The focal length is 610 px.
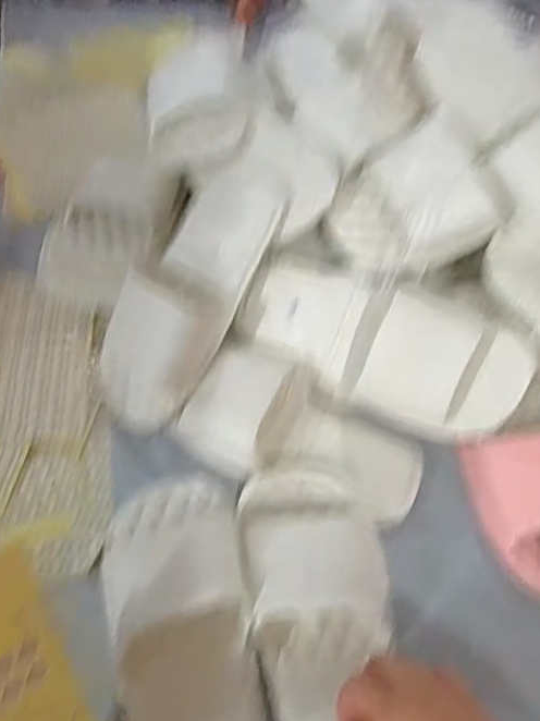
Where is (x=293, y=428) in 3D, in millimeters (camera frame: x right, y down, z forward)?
(19, 56, 502)

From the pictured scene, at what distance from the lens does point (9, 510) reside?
0.460 metres

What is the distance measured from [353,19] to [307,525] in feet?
1.505

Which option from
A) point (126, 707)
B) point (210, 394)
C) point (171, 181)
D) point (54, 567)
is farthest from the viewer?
point (171, 181)

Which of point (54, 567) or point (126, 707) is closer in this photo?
point (126, 707)

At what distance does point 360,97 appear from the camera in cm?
53.0

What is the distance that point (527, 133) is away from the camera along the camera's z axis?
1.577 ft

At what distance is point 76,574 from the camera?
0.441 metres

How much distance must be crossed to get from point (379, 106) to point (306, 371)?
0.233m

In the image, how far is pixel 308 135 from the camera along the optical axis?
52.0 cm

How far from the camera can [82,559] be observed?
1.472ft

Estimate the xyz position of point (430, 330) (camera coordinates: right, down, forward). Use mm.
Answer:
(128, -23, 494)

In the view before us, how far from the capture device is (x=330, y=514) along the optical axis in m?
0.458

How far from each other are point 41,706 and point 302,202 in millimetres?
389

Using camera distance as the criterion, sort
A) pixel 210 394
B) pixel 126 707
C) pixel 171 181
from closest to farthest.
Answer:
pixel 126 707 → pixel 210 394 → pixel 171 181

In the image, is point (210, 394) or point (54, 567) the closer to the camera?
point (54, 567)

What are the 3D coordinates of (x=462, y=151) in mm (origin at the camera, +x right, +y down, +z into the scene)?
(147, -160, 479)

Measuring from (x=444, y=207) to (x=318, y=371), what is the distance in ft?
0.528

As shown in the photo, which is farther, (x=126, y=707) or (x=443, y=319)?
(x=443, y=319)

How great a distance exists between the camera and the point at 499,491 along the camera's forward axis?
18.60 inches

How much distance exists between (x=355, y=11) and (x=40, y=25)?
1.458ft

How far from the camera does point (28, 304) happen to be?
55.9 centimetres

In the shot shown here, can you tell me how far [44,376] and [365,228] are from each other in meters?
0.300
